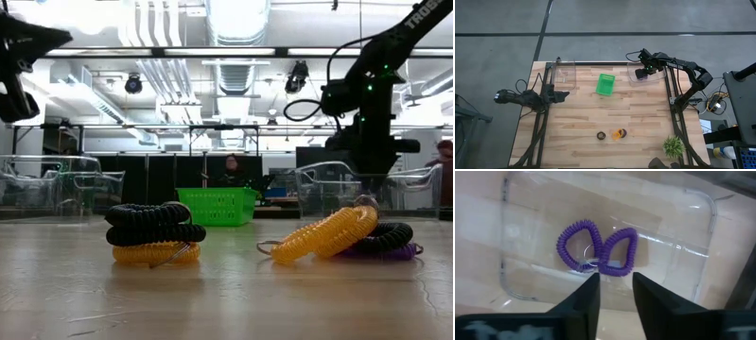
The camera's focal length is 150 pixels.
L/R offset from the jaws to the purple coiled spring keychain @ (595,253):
left by 20 millimeters
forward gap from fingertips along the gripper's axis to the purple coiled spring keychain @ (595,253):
56 millimeters
